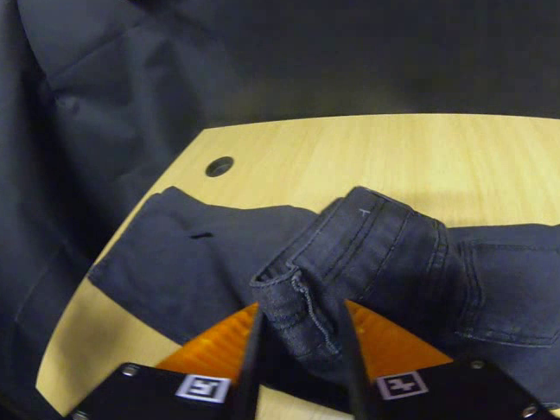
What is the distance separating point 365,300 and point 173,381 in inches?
5.33

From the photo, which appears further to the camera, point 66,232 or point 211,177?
point 66,232

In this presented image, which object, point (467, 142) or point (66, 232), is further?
point (66, 232)

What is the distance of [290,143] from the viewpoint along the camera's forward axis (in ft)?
1.41

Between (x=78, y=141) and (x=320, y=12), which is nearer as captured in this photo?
(x=320, y=12)

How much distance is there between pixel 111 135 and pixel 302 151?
503mm

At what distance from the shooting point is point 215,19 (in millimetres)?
306

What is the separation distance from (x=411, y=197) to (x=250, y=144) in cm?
28.7

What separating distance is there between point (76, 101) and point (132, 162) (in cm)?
24.5

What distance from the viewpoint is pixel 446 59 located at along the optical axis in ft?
0.87

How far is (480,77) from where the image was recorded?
0.27 metres

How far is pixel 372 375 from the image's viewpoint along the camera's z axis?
3.01 inches

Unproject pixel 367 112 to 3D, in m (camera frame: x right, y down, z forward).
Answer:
(0.141, -0.177, 0.406)

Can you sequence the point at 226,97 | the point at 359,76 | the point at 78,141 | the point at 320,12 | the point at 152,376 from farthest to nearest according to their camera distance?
the point at 78,141 → the point at 226,97 → the point at 359,76 → the point at 320,12 → the point at 152,376

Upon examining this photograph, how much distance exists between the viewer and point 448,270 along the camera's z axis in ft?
0.56

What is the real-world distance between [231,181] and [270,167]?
6.5cm

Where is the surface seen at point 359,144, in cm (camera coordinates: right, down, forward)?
(11.5, -10.6, 37.7)

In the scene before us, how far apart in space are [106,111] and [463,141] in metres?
0.72

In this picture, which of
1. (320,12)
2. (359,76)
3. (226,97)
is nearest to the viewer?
(320,12)

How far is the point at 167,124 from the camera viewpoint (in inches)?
21.46

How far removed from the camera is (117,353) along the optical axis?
0.26 m

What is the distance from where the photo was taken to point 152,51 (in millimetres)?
383

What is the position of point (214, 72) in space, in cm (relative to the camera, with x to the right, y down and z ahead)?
(-11.1, -25.3, 39.2)
